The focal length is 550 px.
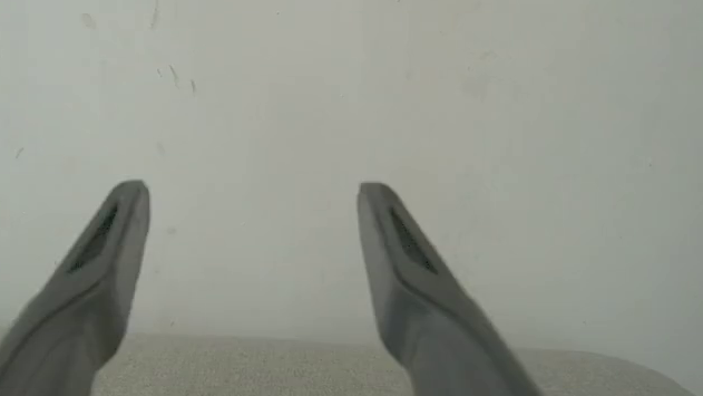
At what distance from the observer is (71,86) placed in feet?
1.562

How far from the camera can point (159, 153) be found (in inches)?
20.05

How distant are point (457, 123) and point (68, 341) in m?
0.478

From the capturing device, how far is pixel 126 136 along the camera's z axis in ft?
1.640

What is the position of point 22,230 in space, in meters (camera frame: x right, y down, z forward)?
(-0.338, 0.037, 0.528)

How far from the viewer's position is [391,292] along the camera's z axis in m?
0.088

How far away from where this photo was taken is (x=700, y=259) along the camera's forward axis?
0.605m

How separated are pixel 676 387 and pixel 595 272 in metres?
0.133

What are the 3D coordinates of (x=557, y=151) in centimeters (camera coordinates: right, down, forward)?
(18.7, -4.5, 54.6)

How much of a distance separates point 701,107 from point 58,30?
0.590 metres

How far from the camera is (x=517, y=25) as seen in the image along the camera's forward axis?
49.6 cm

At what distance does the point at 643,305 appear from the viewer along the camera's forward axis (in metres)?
0.620

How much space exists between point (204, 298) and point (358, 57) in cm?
29.3

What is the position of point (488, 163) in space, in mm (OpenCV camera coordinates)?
(125, -34, 544)

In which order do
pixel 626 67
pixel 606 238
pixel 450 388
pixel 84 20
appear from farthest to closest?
pixel 606 238 → pixel 626 67 → pixel 84 20 → pixel 450 388

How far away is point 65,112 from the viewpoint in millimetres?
485

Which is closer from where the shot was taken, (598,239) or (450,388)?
(450,388)

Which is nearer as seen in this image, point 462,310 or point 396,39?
point 462,310

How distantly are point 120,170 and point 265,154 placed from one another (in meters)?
0.144

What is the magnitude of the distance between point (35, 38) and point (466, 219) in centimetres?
44.4

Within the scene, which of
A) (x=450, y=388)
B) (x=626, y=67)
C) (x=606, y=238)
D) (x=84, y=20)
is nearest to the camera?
(x=450, y=388)

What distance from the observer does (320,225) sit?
1.817 feet

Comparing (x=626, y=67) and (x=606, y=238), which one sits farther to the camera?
(x=606, y=238)
